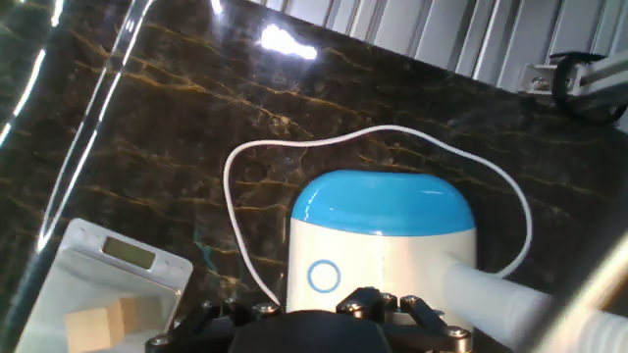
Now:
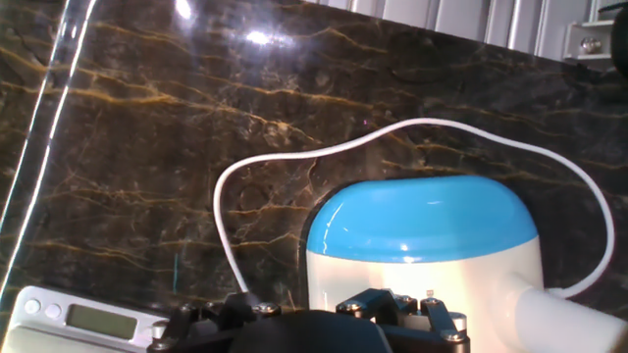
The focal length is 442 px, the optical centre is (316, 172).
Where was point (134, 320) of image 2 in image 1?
[154, 254]
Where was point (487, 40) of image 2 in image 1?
[456, 70]
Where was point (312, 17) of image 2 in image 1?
[318, 37]
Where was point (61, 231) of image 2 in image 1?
[106, 181]
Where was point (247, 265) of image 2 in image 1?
[245, 224]
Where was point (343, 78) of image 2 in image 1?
[336, 88]
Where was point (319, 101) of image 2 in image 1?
[315, 103]
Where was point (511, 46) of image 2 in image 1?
[475, 77]
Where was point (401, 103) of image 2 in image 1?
[380, 112]
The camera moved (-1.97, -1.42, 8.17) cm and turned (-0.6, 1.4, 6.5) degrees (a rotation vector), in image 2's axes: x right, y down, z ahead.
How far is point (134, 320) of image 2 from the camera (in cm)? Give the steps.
Same point in image 1: (154, 254)
Lens distortion: small
Corrected for the turn = (154, 254) rotated by (0.6, -1.4, -6.5) degrees = (152, 268)
Disparity in y = 268 - 320 = -52 px
Pixels from centre = 268 - 172 = 96 px
Depth = (focal length · move down - pixels from centre · move ahead) / disparity = (442 · (-1.42) - 96 · 8.17) / (-52) = (-627.64 - 784.32) / (-52) = -1411.96 / (-52) = 27.2 cm
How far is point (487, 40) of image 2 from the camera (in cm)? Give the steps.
Same point in image 1: (456, 70)
Lens distortion: small
Corrected for the turn = (456, 70) rotated by (0.6, -1.4, -6.5) degrees = (432, 51)
Disparity in x = 432 - 487 = -55 px
Pixels from centre = 432 - 316 = 116 px
Depth = (focal length · move right - pixels from centre · move ahead) / disparity = (442 · (-1.97) - 116 · 8.17) / (-55) = (-870.74 - 947.72) / (-55) = -1818.46 / (-55) = 33.1 cm
